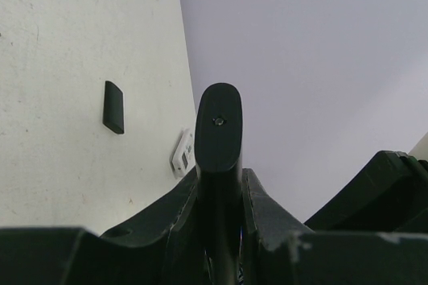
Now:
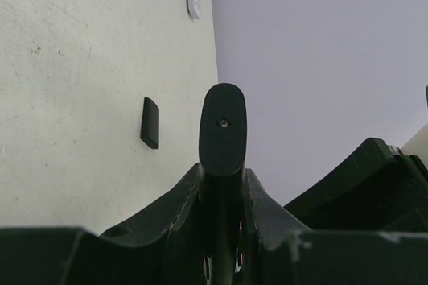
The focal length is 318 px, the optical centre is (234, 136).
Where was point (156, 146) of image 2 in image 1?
[121, 131]
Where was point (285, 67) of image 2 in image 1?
[255, 45]
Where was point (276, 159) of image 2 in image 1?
[250, 138]
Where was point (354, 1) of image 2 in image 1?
out of view
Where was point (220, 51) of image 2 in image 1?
[189, 30]
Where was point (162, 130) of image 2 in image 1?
[127, 114]
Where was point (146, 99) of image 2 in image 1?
[107, 82]
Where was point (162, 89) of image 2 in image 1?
[125, 72]
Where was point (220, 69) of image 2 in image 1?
[190, 49]
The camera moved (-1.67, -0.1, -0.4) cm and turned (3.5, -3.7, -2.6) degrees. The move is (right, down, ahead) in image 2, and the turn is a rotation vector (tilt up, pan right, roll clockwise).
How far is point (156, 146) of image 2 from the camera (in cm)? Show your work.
Same point in image 1: (121, 131)
Lens distortion: small
Without the rotation = (121, 131) rotated by (-3.5, 3.7, 2.6) degrees = (143, 146)
Disparity in x = 143 - 156 = -13 px
Pixels from centre = 143 - 234 = -91 px
Depth = (focal length × move right - pixels from centre × move ahead) / disparity = (318 × (-1.67) - (-91) × (-0.4)) / (-13) = (-531.06 - 36.4) / (-13) = -567.46 / (-13) = 43.7 cm
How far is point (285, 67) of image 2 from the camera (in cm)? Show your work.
Same point in image 1: (255, 45)
Lens distortion: small
Without the rotation = (255, 45) rotated by (-3.5, 3.7, 2.6) degrees = (279, 67)
Disparity in x = 279 - 285 = -6 px, too small to triangulate
Estimated depth ≈ 88.0 cm
